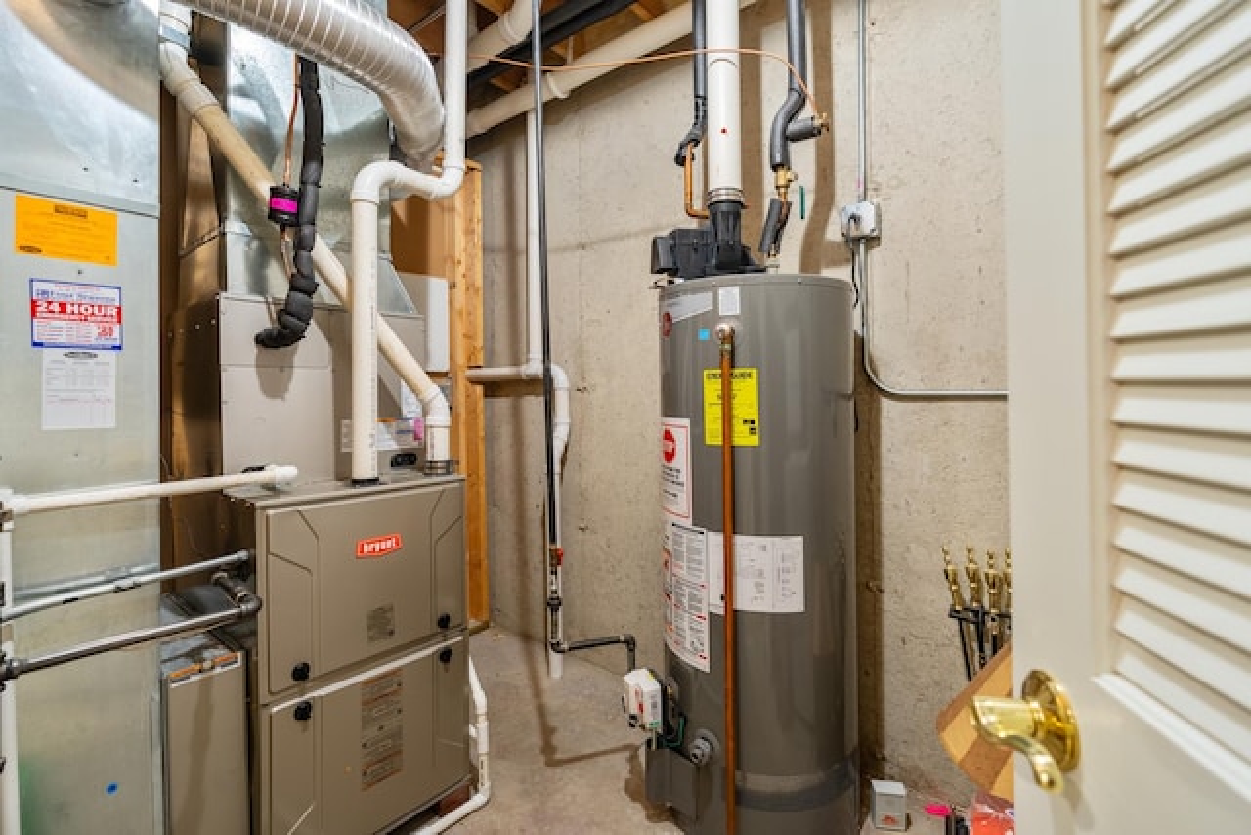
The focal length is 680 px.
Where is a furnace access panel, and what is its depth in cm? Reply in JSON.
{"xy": [352, 575], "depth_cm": 151.1}
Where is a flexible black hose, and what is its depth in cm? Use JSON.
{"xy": [305, 219], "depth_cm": 154.6}
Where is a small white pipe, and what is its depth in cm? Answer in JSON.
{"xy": [321, 253], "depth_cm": 163.5}
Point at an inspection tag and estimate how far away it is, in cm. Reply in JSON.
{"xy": [75, 315], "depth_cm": 125.3}
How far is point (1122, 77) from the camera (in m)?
0.577
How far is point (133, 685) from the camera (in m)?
1.331
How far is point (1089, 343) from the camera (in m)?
0.601
